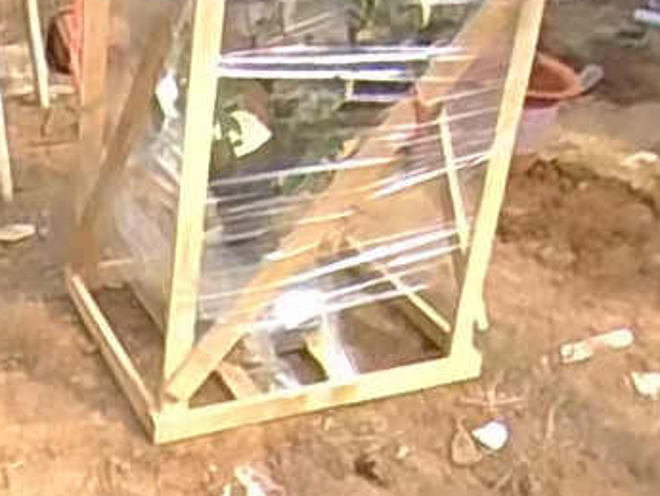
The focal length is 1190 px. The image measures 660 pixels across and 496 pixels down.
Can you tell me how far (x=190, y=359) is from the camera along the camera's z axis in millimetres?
1553

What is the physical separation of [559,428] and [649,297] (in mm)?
456

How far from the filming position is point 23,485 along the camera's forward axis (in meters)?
1.458

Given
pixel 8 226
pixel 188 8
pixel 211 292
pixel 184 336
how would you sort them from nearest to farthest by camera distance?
pixel 188 8, pixel 184 336, pixel 211 292, pixel 8 226

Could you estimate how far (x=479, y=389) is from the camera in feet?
5.755

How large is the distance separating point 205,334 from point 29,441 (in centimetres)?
26.9

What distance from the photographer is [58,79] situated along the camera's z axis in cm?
273.8

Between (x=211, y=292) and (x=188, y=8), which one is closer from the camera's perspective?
(x=188, y=8)

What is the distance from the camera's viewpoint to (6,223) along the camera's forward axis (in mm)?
2095

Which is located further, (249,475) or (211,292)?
(211,292)

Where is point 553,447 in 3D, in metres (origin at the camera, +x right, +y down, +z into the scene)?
(0.301, 0.271, 1.671)

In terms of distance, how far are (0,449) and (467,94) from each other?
0.808 m

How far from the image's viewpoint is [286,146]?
167.7cm

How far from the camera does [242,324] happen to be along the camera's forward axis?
1654mm

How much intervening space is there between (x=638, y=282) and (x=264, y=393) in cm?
78.1

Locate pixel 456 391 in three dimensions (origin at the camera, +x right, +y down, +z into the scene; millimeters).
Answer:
(179, 206, 1747)

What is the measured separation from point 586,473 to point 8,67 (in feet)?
5.496

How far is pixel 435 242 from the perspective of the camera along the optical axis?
1.869m

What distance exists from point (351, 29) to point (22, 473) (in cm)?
81.0

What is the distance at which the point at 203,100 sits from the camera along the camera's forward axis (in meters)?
1.407

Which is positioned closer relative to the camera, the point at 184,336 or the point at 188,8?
the point at 188,8

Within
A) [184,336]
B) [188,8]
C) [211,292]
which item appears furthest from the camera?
[211,292]

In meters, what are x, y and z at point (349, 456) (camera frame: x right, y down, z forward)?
(0.024, 0.276, 1.594)
